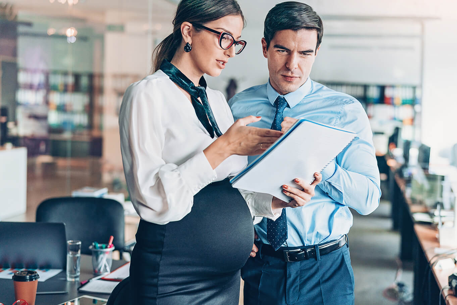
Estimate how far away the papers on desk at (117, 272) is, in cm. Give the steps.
Opposite edges: (101, 279), (130, 262)
Actual size: about 15.7 cm
Size in the image = sqrt((130 - 101)^2 + (279 - 262)^2) = 34 px
Focal length: about 440 px
Depth = focal length * actual size / size in the image = 440 * 15.7 / 34 = 203.2 cm
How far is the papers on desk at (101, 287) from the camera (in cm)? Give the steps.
Opposite edges: (78, 290), (119, 281)
Actual size: about 18.1 cm
Size in the image = sqrt((119 - 78)^2 + (290 - 281)^2) = 42 px
Depth = focal length * actual size / size in the image = 440 * 18.1 / 42 = 189.6 cm
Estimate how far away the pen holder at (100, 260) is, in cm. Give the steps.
Opposite edges: (100, 248), (100, 275)
Actual size: about 12.8 cm
Size in the image = 275 - 248 = 27 px
Depth = focal length * actual size / size in the image = 440 * 12.8 / 27 = 208.6 cm
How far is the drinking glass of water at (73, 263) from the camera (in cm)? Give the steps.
Opposite edges: (74, 240), (73, 281)
Actual size: about 18.9 cm
Size in the image = sqrt((74 - 73)^2 + (281 - 240)^2) = 41 px
Depth = focal length * actual size / size in the image = 440 * 18.9 / 41 = 202.8 cm
